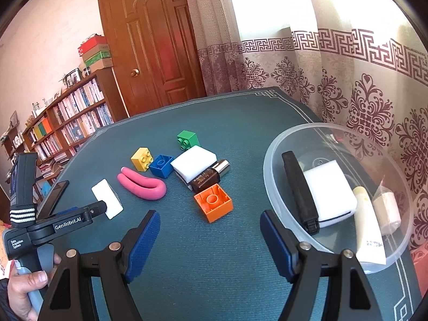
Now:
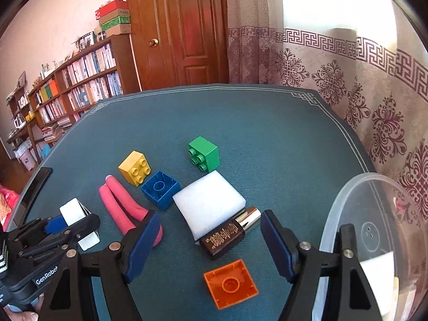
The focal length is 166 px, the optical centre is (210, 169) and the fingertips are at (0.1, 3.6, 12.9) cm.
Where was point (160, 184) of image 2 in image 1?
[161, 161]
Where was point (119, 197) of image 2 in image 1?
[132, 178]
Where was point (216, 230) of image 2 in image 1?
[200, 174]
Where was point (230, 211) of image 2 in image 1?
[208, 164]
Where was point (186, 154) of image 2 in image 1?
[177, 146]
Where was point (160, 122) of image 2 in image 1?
[154, 132]
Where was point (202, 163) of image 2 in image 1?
[187, 145]
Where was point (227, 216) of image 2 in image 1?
[206, 167]
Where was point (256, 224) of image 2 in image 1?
[227, 169]
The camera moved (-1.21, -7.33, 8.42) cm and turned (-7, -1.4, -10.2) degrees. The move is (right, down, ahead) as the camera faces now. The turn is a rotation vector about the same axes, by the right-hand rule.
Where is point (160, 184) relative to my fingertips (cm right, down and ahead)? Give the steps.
In image 1: (161, 161)
Lens distortion: small
Corrected for the turn = (161, 161) rotated by (7, 1.4, 10.2) degrees = (169, 132)
Shift in y = 132 - 184 = -52 px
Pixels from centre = 132 - 169 = -37 px
Depth = (focal length * move down - pixels from centre * move ahead) / shift = (166 * (-7.33) - (-37) * 8.42) / (-52) = (-1216.78 - (-311.54)) / (-52) = -905.24 / (-52) = 17.4 cm
Right of the camera = (x - centre x) * depth / focal length = (160 - 210) * 17.4 / 166 = -5.2 cm
Down from the camera = (y - centre y) * depth / focal length = (184 - 169) * 17.4 / 166 = 1.6 cm
Offset = (right, down, depth) - fingertips = (-5.2, 1.6, 17.4) - (0.1, 3.6, 12.9) = (-5.3, -2.0, 4.5) cm
Between the fingers? no
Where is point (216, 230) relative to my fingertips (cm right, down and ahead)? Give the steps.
In image 1: (200, 174)
Lens distortion: small
Corrected for the turn = (200, 174) rotated by (7, 1.4, 10.2) degrees = (205, 152)
Shift in y = 152 - 230 = -78 px
Pixels from centre = 152 - 169 = -17 px
Depth = (focal length * move down - pixels from centre * move ahead) / shift = (166 * (-7.33) - (-17) * 8.42) / (-78) = (-1216.78 - (-143.14)) / (-78) = -1073.64 / (-78) = 13.8 cm
Right of the camera ~ 0.6 cm
Down from the camera ~ 5.4 cm
Offset = (right, down, depth) - fingertips = (0.6, 5.4, 13.8) - (0.1, 3.6, 12.9) = (0.5, 1.8, 0.9) cm
Between the fingers? no
